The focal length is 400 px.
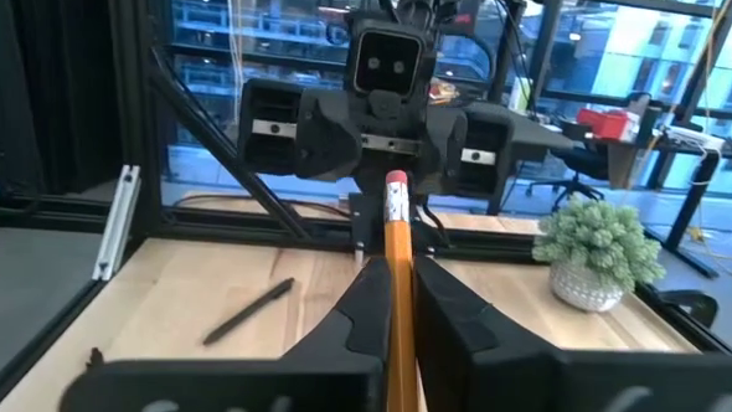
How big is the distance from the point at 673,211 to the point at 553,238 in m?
3.590

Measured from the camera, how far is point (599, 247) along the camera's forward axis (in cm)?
48.9

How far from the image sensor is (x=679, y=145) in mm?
2348

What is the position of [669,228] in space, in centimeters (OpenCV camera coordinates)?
(228.7, 17.3, 301.9)

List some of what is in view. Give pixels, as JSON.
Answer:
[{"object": "pencil", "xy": [396, 288]}]

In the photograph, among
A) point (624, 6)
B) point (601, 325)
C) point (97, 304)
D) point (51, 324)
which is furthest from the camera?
point (624, 6)

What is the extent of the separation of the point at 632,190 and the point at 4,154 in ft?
13.778

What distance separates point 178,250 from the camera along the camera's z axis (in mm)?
549

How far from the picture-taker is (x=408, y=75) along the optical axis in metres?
0.267

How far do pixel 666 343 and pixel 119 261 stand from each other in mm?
686

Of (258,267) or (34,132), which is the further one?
(34,132)

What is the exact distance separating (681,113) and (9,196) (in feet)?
14.735

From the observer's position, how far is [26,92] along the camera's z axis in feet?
6.165

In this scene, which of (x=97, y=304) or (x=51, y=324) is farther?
(x=97, y=304)

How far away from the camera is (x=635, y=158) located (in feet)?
9.240

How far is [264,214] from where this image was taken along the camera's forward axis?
630mm

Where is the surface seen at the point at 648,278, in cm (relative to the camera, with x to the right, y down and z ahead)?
(34.5, 8.9, 49.0)

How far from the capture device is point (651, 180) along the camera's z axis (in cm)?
361.9
